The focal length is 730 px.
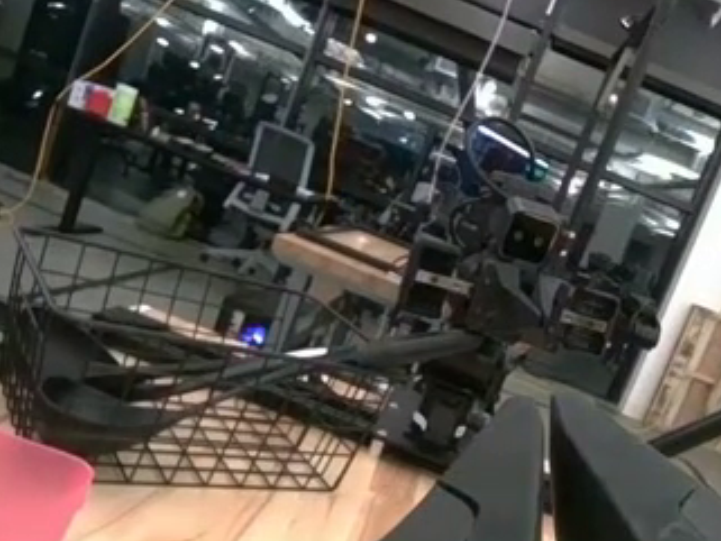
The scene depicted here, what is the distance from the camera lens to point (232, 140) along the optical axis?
504.9 centimetres

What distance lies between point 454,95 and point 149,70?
6.582 feet

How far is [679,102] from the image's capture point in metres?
4.820

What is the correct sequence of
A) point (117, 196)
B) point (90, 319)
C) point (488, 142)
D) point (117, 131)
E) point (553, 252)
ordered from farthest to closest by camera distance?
point (117, 196)
point (117, 131)
point (488, 142)
point (90, 319)
point (553, 252)

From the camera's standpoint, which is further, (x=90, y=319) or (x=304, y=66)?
(x=304, y=66)

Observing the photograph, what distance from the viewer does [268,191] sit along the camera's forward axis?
186.77 inches

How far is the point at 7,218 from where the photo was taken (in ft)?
14.931

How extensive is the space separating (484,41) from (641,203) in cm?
154.8

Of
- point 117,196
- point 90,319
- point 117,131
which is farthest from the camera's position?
point 117,196

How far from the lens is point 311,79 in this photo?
5.001 meters

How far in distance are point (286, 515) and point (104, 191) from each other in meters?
4.884

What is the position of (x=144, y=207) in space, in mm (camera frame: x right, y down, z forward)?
(-1385, -408, 5133)

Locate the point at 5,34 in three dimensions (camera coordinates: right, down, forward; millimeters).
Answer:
(-2232, -1507, 5174)

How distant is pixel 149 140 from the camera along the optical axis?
4.582 meters

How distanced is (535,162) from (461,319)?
3.136m

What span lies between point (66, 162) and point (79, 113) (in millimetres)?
737

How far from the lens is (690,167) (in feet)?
15.762

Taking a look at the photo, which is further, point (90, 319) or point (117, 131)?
point (117, 131)

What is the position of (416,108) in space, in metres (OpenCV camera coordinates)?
(0.394, -1.076, 4.918)

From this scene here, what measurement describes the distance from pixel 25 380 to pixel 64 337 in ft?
0.238

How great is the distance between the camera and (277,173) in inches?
187.87

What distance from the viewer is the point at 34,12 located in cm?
516.3

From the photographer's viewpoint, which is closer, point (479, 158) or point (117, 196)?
point (479, 158)
